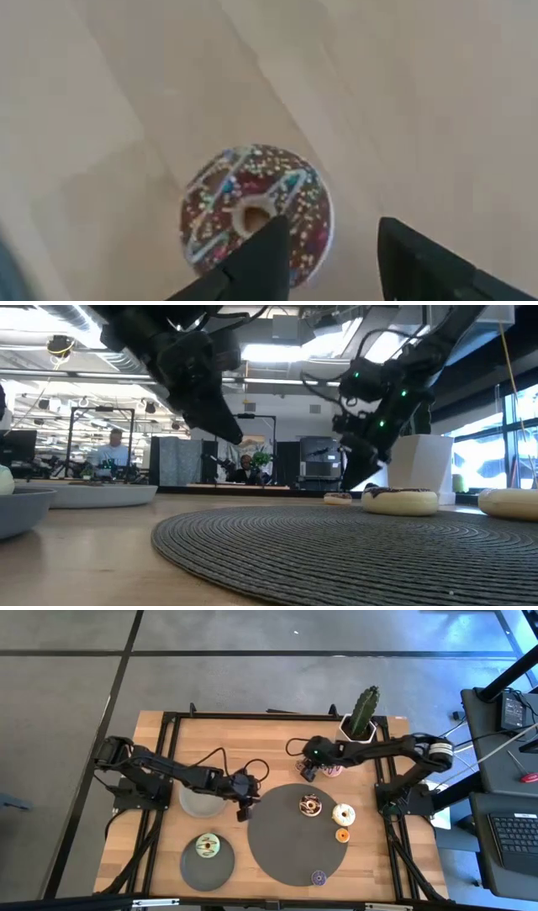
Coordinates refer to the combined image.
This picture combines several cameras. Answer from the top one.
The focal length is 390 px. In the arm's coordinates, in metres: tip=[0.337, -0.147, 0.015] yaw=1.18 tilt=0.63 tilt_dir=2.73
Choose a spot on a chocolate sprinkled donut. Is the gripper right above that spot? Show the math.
Chocolate sprinkled donut: pixel (260, 206)
Going straight down, the gripper lands at: (332, 250)
Error right in the image: about -0.024 m
Error up in the image: about 0.013 m
Image right, in the arm's axes = (cos(yaw), sin(yaw)) = (cos(1.18), sin(1.18)) = (0.381, 0.925)
Image up, in the arm's axes = (-sin(yaw), cos(yaw)) = (-0.925, 0.381)
Move = error right * image right + error up * image up = -0.024 * (0.381, 0.925) + 0.013 * (-0.925, 0.381) = (-0.021, -0.017) m
Target = tip + move = (0.337, -0.147) + (-0.021, -0.017) = (0.316, -0.164) m
Distance to move = sqrt((-0.021)^2 + (-0.017)^2) = 0.027 m
Lined up (within 0.02 m)? 0.027 >= 0.02, so no
